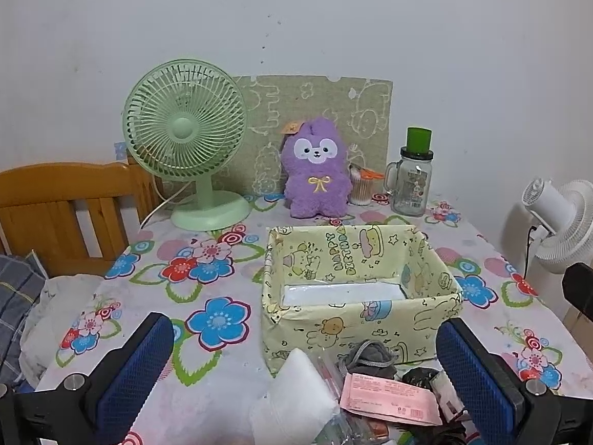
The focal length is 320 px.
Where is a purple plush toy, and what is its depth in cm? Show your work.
Location: (313, 157)
Edges: (287, 171), (346, 165)
Size in pixels = sqrt((346 - 287)^2 + (171 - 165)^2) = 59 px
Physical size ≈ 12.5 cm
Distance = focal length * physical size / size in pixels = 320 * 12.5 / 59 = 67.8 cm
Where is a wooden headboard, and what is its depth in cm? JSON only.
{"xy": [40, 224], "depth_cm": 71.6}
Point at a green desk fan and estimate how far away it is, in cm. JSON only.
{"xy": [185, 113], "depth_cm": 45.4}
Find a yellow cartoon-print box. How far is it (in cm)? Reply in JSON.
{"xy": [301, 254], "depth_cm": 40.9}
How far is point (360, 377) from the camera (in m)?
0.247
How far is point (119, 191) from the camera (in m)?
0.698
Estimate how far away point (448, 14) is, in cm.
58.5
